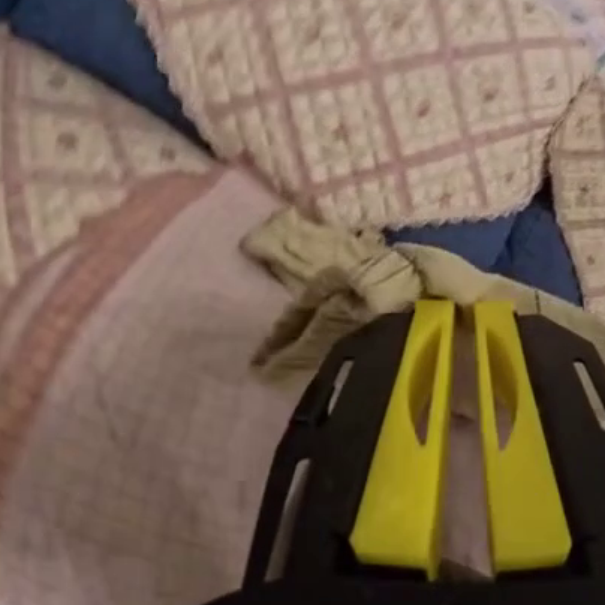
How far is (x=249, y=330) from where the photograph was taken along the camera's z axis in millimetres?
629

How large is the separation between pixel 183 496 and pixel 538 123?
1170 millimetres

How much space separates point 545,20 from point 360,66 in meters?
0.591

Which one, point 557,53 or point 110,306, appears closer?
point 110,306

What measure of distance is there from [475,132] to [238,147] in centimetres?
56.9

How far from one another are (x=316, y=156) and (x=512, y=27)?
63.1cm

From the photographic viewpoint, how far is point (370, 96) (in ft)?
2.878

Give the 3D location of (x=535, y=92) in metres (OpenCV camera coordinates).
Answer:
(0.588, -0.590, 0.937)

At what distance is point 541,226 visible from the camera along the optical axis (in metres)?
1.098

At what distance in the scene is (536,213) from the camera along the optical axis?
3.613 ft

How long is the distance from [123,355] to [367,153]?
67.3 centimetres

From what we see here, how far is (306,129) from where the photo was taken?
884 millimetres

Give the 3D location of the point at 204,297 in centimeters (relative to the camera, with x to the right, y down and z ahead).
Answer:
(-14.3, -0.8, 62.3)

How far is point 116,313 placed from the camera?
0.514 meters

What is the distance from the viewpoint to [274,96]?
0.855 m

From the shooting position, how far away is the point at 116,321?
1.665 feet

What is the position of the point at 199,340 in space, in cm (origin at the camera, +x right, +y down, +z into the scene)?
(-13.6, 4.8, 56.3)

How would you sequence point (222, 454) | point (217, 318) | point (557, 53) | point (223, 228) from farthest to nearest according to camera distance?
1. point (557, 53)
2. point (223, 228)
3. point (217, 318)
4. point (222, 454)

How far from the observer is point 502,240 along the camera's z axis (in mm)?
1117

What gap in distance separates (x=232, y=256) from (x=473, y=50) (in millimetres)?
763

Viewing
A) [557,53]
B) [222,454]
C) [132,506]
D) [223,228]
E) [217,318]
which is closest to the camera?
[132,506]

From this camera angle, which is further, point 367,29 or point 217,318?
point 367,29
